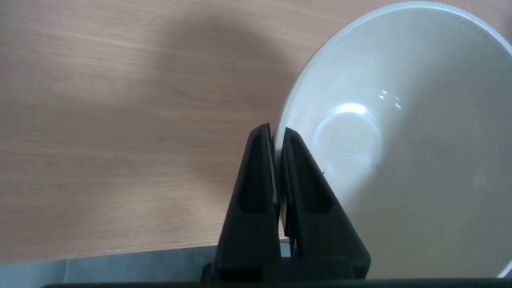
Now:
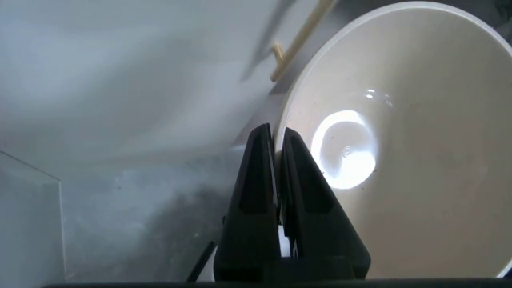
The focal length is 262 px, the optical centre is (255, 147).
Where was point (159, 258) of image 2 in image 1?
out of view
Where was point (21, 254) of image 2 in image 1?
out of view
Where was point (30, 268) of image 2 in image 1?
out of view
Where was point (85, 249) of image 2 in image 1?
out of view
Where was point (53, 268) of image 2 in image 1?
out of view
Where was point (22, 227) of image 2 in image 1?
out of view
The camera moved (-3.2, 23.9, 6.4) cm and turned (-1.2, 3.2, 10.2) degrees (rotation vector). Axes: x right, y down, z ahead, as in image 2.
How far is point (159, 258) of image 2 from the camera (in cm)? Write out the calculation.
Match in image 1: out of view, so can't triangulate
Depth ≈ 70.5 cm
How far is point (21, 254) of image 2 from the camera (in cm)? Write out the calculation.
Match in image 1: out of view, so can't triangulate
Depth ≈ 47.6 cm
